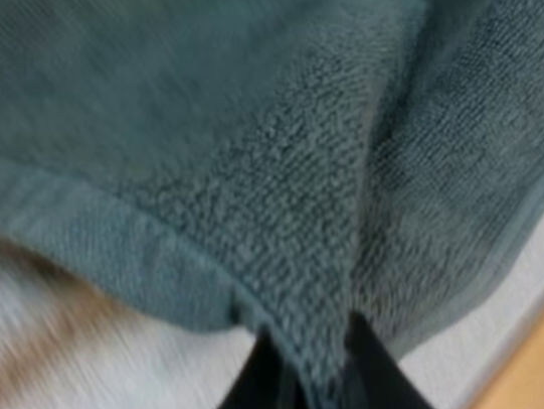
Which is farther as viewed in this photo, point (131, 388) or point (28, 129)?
point (131, 388)

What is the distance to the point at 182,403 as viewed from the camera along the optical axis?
0.205 m

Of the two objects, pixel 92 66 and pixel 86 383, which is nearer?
pixel 92 66

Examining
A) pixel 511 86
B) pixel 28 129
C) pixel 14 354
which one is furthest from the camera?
pixel 14 354

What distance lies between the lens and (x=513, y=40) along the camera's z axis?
15.4 centimetres

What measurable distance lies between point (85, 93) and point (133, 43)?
0.017 m

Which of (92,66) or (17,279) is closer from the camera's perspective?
(92,66)

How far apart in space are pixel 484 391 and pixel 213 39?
210 millimetres

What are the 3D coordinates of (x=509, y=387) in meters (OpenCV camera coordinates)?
(0.111, 0.086, 0.287)

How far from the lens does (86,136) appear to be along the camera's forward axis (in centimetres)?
13.2

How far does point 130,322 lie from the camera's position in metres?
0.195

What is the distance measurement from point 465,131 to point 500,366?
0.178 m

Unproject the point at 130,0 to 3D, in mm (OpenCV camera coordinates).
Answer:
(-33, -47, 144)

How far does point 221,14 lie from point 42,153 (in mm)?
58

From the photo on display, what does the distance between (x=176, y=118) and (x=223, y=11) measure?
0.034 metres

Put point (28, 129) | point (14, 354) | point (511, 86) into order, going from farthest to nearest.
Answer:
point (14, 354)
point (511, 86)
point (28, 129)

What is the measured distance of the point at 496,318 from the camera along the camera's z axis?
0.929 ft

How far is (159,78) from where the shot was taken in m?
0.145

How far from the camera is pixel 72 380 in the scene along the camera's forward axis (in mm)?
187

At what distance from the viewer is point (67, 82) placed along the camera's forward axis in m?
0.137

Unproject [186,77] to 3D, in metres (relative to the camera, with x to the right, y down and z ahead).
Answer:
(-0.020, -0.030, 0.147)

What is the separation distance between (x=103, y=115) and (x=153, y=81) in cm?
1.5

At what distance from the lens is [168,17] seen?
149mm
